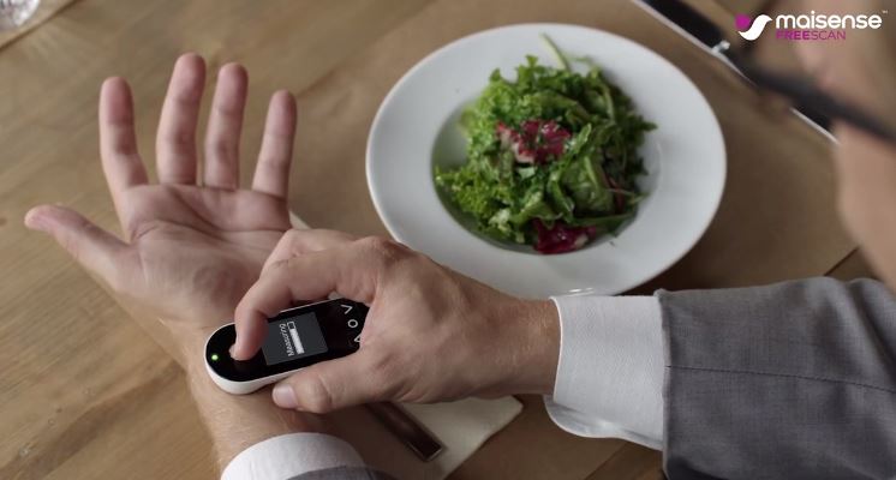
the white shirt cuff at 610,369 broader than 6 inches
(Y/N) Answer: N.
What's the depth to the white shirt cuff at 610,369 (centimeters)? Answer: 95.8 centimeters from the camera.
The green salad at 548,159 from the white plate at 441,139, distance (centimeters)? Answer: It comes to 8.4 centimeters.
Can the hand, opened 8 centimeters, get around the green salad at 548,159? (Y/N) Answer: N.
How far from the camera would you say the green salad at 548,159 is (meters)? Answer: I'd estimate 1.101 meters.
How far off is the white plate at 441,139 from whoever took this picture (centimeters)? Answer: I'd say 111.6 centimeters.
